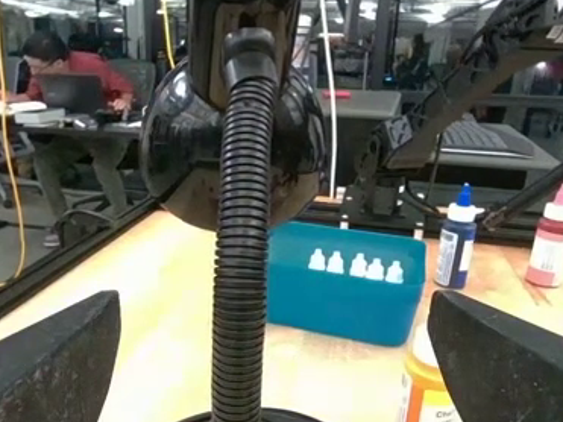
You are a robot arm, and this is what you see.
Query: How far should the fingers shift up or down, in the wrist frame, to be in line with the black lamp at (239, 148), in cm?
Result: 1.8 centimeters up.
Query: Estimate the camera's range to the black lamp at (239, 148). Report lengths in cm.
Result: About 19.8 centimeters.
Query: Where is the black lamp at (239, 148) left-right relative to the gripper fingers, and how far, in cm?
Result: 0.9 centimeters left.
